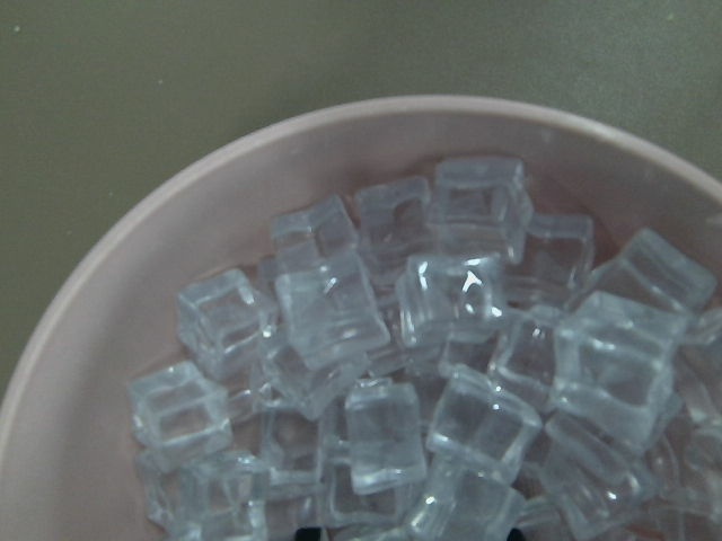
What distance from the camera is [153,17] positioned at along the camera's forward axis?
22.8 centimetres

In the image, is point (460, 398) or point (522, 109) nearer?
point (522, 109)

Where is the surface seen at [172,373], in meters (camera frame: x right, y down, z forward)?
(-0.057, 0.031, 0.156)

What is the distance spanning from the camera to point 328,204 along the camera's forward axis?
14.8cm

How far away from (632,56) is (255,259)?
0.167m

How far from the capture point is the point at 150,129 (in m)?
0.225

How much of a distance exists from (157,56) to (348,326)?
0.158m

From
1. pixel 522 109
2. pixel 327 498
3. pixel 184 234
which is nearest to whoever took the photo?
pixel 522 109

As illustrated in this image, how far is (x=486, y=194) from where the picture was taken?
0.453ft

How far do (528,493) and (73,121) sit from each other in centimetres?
23.1

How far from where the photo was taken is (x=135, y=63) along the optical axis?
8.95 inches

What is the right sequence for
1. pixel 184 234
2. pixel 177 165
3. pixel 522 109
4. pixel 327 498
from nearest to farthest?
pixel 522 109 → pixel 184 234 → pixel 327 498 → pixel 177 165

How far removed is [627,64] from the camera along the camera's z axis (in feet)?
0.671

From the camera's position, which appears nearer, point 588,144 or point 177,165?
point 588,144

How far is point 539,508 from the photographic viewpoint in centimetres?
14.9

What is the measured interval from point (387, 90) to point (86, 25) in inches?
5.46

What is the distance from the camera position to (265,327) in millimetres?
155

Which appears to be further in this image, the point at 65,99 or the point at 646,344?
the point at 65,99

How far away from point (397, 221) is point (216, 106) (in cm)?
11.7

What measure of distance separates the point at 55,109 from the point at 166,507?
17.8cm

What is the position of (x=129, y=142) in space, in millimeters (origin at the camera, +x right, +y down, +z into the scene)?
(-101, -55, 225)

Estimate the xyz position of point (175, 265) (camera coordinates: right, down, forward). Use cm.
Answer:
(-5.1, -0.1, 14.4)

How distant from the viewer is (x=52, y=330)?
122 mm
